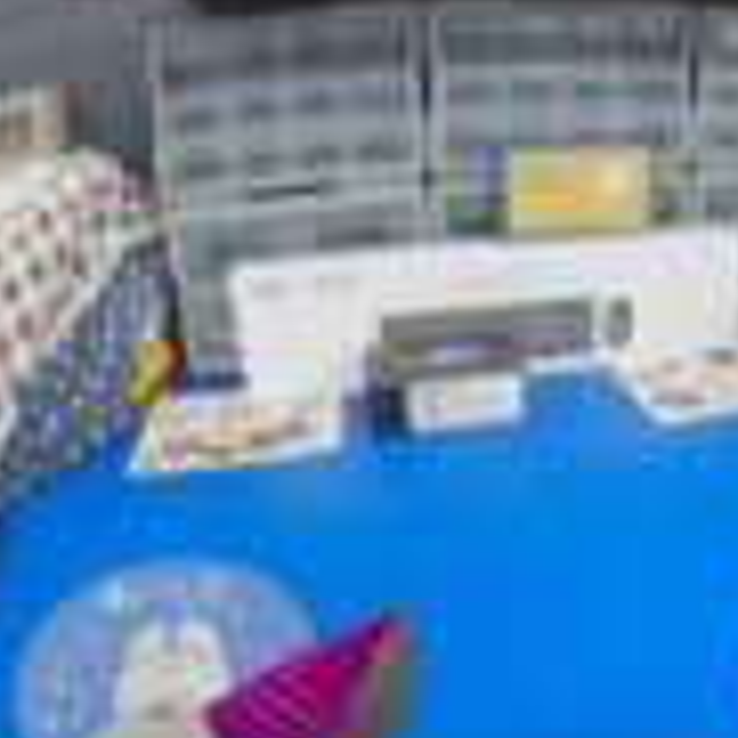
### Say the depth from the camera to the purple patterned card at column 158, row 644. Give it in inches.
Roughly 16.9 inches.

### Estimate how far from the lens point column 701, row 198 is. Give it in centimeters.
70.4 centimeters or so.

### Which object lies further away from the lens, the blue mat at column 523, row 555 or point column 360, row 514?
Looks like point column 360, row 514.

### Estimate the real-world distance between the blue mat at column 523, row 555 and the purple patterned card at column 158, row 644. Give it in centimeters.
~25.9 centimeters

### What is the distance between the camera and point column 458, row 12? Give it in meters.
Around 0.630 meters.

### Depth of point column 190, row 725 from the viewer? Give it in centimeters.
Close to 10.6 centimeters.

